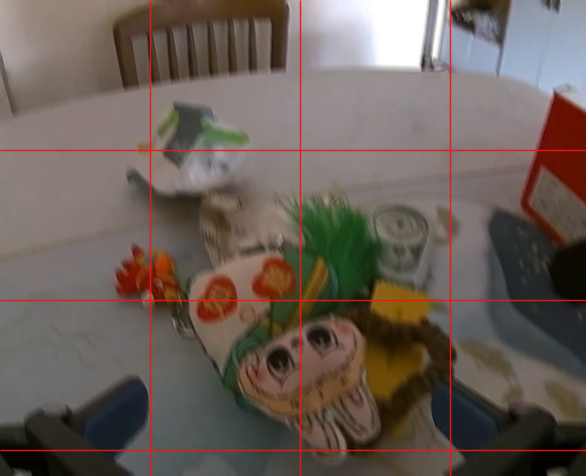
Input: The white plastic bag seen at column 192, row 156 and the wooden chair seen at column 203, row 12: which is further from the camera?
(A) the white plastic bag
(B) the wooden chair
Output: (B) the wooden chair
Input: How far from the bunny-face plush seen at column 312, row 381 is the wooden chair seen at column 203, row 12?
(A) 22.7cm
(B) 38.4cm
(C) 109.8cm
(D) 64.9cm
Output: (C) 109.8cm
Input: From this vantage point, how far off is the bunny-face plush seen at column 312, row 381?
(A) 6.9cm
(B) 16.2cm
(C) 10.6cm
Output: (B) 16.2cm
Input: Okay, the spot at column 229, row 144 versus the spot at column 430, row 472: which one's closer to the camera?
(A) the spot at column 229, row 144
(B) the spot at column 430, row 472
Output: (B) the spot at column 430, row 472
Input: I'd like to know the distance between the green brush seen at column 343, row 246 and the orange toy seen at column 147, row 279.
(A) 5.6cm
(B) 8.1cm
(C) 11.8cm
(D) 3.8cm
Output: (C) 11.8cm
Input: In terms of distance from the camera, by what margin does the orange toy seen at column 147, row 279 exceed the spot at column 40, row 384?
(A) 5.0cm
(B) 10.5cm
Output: (A) 5.0cm
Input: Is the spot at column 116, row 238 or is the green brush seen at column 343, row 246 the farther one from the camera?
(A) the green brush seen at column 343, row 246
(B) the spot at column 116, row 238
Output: (B) the spot at column 116, row 238
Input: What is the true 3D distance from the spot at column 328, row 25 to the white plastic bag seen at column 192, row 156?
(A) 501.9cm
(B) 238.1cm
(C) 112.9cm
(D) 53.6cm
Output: (C) 112.9cm
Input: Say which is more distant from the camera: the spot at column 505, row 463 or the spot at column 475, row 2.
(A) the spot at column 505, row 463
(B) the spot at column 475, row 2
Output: (B) the spot at column 475, row 2
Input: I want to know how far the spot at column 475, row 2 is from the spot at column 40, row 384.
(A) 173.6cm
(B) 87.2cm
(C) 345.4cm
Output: (C) 345.4cm
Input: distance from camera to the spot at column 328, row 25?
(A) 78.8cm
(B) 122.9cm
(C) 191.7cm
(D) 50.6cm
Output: (B) 122.9cm
